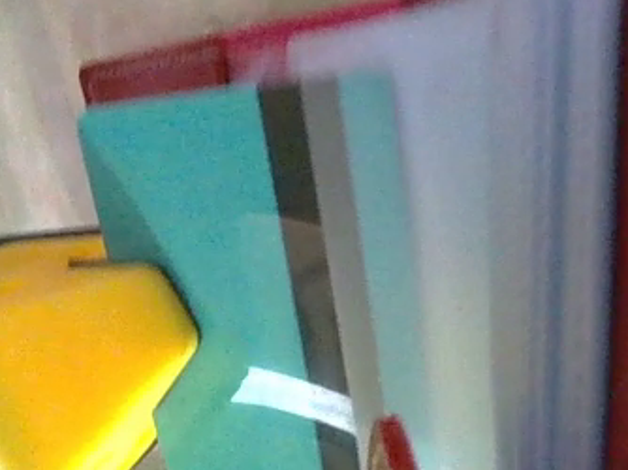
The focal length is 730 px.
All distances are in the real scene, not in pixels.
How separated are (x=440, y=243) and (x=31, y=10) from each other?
0.172m

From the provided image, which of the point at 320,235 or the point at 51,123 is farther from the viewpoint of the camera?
the point at 51,123

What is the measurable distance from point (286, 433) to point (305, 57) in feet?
0.178

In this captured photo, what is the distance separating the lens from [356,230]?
0.090 metres

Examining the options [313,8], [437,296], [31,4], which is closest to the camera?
[437,296]

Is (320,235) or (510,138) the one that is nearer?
(510,138)

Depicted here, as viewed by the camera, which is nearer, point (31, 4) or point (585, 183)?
point (585, 183)

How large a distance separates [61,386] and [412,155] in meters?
0.064

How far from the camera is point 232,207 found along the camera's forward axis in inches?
4.05

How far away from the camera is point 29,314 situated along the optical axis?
0.356ft

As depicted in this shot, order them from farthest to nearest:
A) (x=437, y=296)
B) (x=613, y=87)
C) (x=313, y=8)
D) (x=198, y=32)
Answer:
(x=198, y=32) → (x=313, y=8) → (x=437, y=296) → (x=613, y=87)

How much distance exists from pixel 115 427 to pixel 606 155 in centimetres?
8.2

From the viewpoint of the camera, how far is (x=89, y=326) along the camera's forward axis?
0.110 m

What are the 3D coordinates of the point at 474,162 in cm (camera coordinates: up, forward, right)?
(0.7, 7.4, 1.6)

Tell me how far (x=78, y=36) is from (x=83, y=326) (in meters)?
0.101

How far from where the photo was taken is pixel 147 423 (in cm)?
12.8

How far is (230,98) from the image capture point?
9.8cm

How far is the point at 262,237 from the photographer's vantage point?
10.2cm

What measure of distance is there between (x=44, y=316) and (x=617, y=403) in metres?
0.080

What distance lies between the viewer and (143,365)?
111mm

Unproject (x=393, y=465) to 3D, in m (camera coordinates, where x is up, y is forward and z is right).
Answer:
(-0.028, 0.090, 0.010)

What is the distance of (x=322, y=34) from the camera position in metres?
0.095

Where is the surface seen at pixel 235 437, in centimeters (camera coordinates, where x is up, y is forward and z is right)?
(-3.2, 11.6, -1.2)
